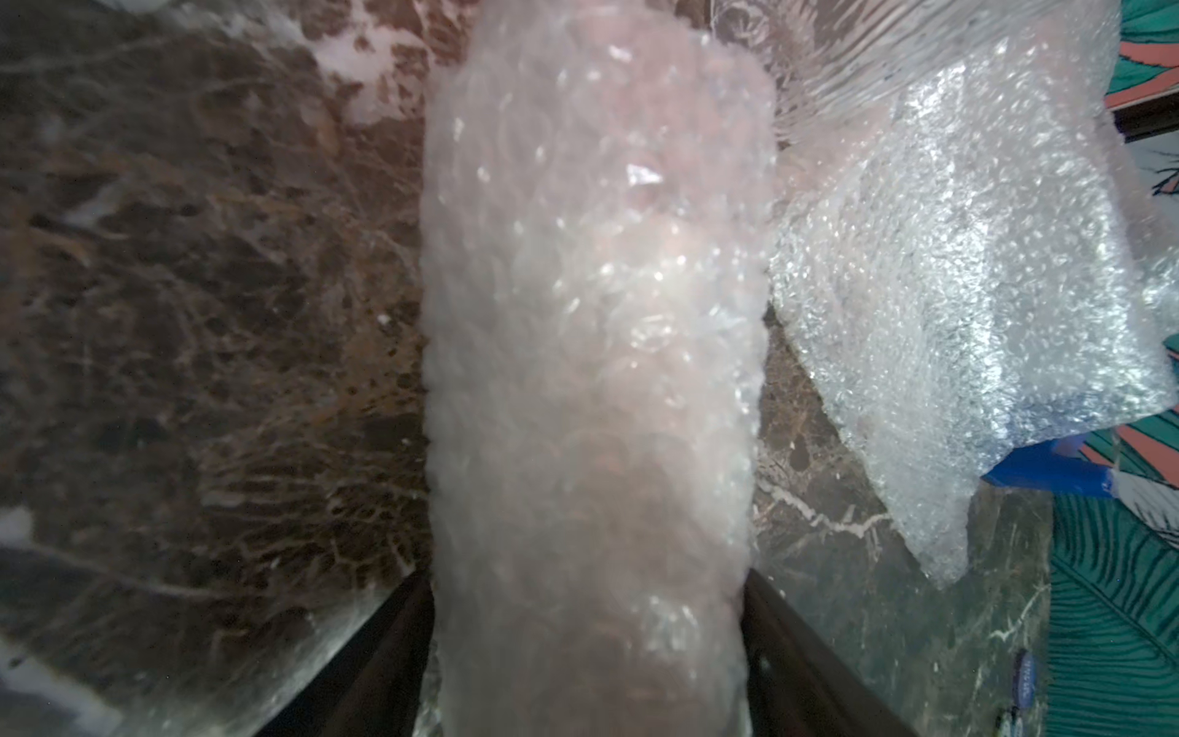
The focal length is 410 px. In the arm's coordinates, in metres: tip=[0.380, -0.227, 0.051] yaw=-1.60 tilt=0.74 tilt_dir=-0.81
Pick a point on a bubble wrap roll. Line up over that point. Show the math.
Bubble wrap roll: pixel (595, 201)
Where the gripper would land: (579, 591)
Gap right in the image ~ -0.014 m (as if seen from straight overhead; perspective puts the point's pixel right of the landing spot)
Gap up in the image ~ 0.073 m
Image right, in the arm's axes = (cos(yaw), sin(yaw)) = (cos(-1.60), sin(-1.60)) = (-0.029, -1.000)
Image up, in the arm's axes = (-sin(yaw), cos(yaw)) = (1.000, -0.029)
Move = gap right * image right + gap up * image up = -0.014 * (-0.029, -1.000) + 0.073 * (1.000, -0.029) = (0.073, 0.012) m
Goal = tip + move = (0.380, -0.227) + (0.073, 0.012) = (0.453, -0.215) m
Length of the move = sqrt(0.073**2 + 0.012**2) = 0.074 m
Lined up to begin with (within 0.02 m)? 0.074 >= 0.02, so no
